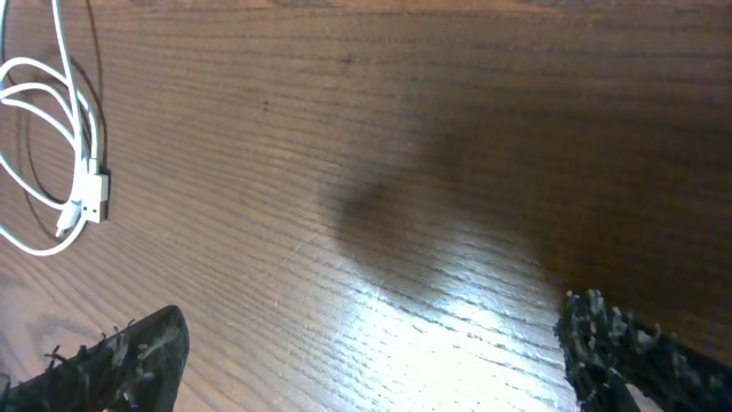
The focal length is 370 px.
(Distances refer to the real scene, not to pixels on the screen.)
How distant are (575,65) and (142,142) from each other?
0.608 ft

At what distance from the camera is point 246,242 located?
0.154 m

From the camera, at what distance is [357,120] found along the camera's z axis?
4.94 inches

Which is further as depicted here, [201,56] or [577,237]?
[201,56]

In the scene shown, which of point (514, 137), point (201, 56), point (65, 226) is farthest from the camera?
point (65, 226)

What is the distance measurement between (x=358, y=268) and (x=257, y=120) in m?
0.070

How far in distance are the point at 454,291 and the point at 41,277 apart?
0.274m

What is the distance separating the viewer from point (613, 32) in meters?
0.091

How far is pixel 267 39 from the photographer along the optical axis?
5.54 inches

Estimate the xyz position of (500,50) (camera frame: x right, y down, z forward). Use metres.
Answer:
(0.038, -0.043, 0.103)

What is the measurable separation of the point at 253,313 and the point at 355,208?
67mm

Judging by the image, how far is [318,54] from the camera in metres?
0.131

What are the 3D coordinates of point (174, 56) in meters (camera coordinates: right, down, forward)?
(-0.085, -0.066, 0.165)

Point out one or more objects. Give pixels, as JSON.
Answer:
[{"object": "white cable", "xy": [84, 147]}]

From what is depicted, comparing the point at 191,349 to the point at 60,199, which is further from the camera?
the point at 60,199

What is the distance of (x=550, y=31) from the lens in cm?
9.7

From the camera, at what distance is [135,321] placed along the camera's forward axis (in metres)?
0.196

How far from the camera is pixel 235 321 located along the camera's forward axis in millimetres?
161
